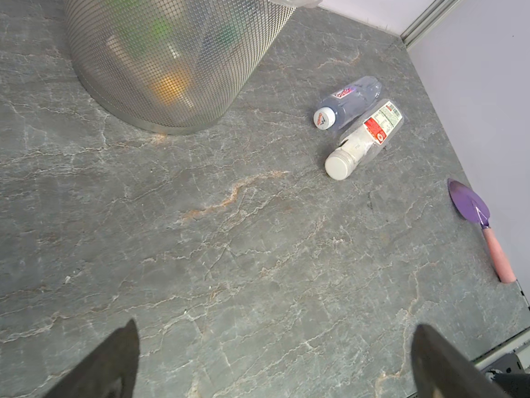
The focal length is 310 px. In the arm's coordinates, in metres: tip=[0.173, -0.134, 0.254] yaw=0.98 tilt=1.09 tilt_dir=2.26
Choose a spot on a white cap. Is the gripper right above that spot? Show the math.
White cap: pixel (324, 116)
Spot straight below the gripper: (132, 365)
Offset right in the image ≈ 0.217 m
Offset up in the image ≈ 0.323 m
Image right, in the arm's axes = (cos(yaw), sin(yaw)) = (cos(0.98), sin(0.98)) = (0.557, 0.830)
Image up, in the arm's axes = (-sin(yaw), cos(yaw)) = (-0.830, 0.557)
Move = offset right · image right + offset up · image up = 0.217 · (0.557, 0.830) + 0.323 · (-0.830, 0.557) = (-0.147, 0.360) m
Target = tip + move = (0.173, -0.134) + (-0.147, 0.360) = (0.026, 0.226) m
Length of the move = √((-0.147)² + 0.360²) = 0.389 m
Lined up (within 0.02 m)? 0.389 ≥ 0.02, so no
